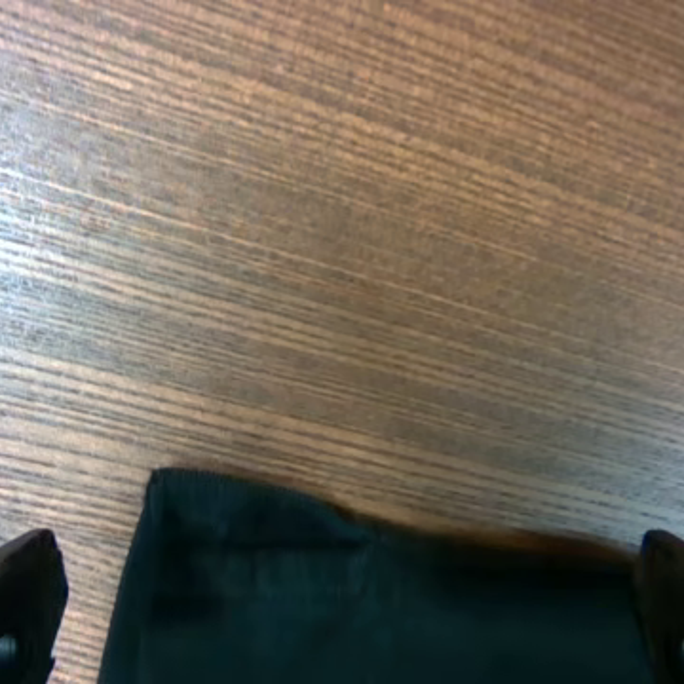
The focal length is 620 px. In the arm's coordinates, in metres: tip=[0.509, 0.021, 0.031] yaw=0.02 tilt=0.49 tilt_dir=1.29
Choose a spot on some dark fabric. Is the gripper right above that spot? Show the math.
Dark fabric: at (280, 591)
Going straight down, the gripper lands at: (319, 496)
Error right in the picture ≈ -0.007 m
Error up in the picture ≈ -0.022 m
Picture right, in the arm's axes = (cos(yaw), sin(yaw)) = (cos(0.02), sin(0.02)) = (1.000, 0.020)
Picture up, in the arm's axes = (-sin(yaw), cos(yaw)) = (-0.020, 1.000)
Move = error right × picture right + error up × picture up = -0.007 × (1.000, 0.020) + (-0.022) × (-0.020, 1.000) = (-0.007, -0.022) m
Target = tip + move = (0.509, 0.021) + (-0.007, -0.022) = (0.502, -0.001) m
Distance to move = √((-0.007)² + (-0.022)²) = 0.023 m
Lined up (within 0.02 m)? 0.023 ≥ 0.02, so no
